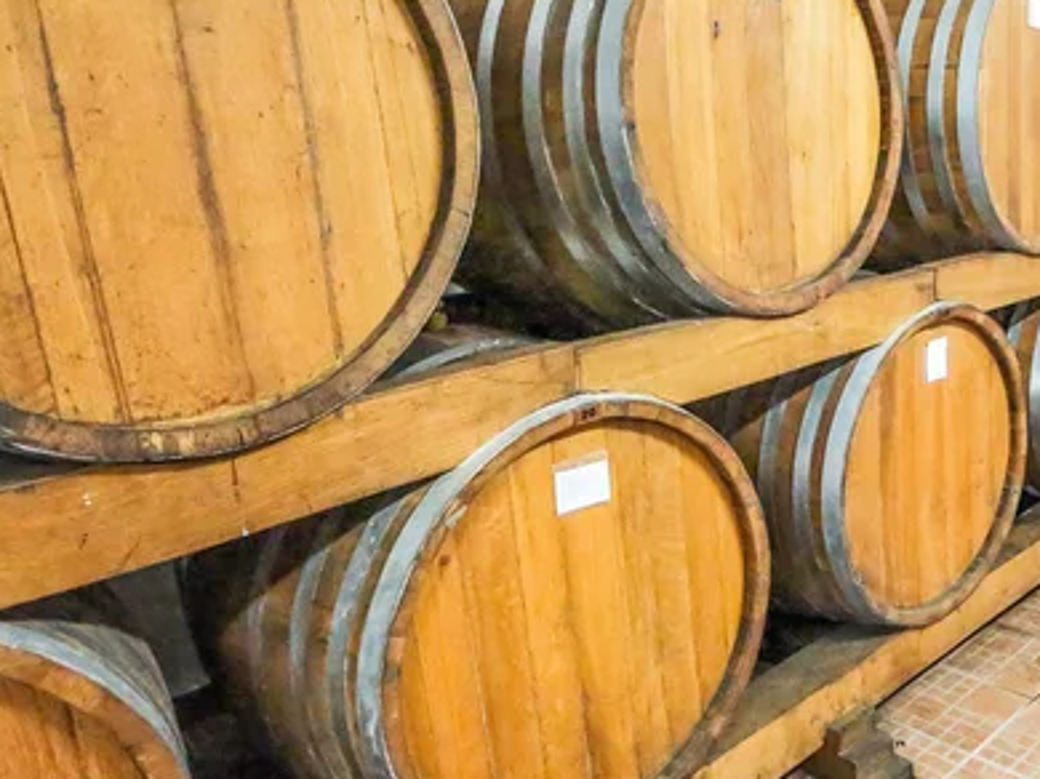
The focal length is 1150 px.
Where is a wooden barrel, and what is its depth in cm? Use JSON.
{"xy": [510, 630], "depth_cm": 189.5}
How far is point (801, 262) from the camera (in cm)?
227.4
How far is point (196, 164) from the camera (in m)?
1.476
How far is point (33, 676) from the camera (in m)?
1.407
